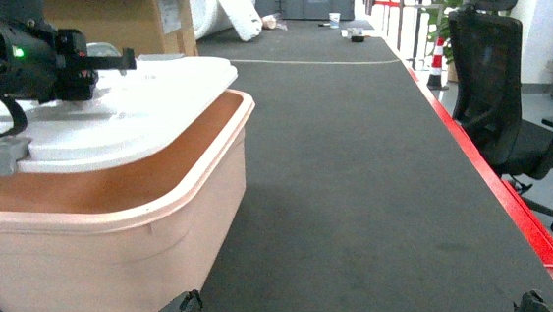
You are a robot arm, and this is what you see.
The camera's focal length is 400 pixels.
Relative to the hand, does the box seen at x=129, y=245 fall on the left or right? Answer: left
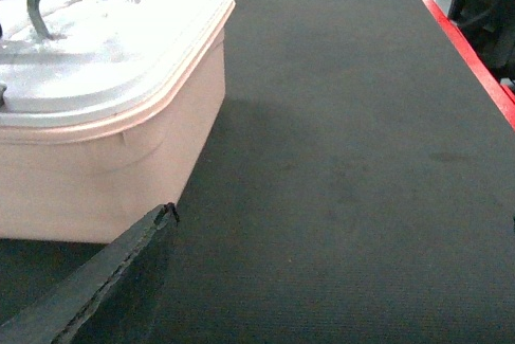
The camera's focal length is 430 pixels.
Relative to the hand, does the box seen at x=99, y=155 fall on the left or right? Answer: left
